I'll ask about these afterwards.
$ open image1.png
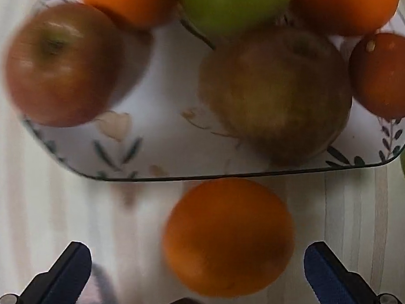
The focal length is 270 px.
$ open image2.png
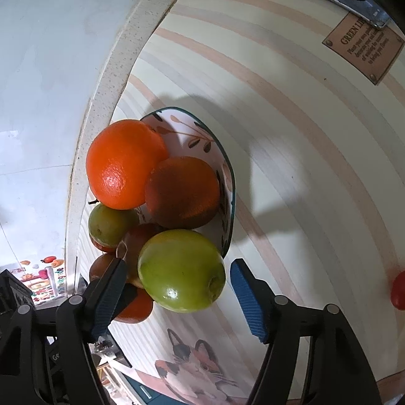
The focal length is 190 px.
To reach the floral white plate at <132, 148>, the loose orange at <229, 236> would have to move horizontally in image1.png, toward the left.
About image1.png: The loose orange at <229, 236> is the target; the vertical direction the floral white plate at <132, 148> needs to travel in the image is down.
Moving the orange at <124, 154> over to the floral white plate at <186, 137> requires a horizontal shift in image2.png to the right.
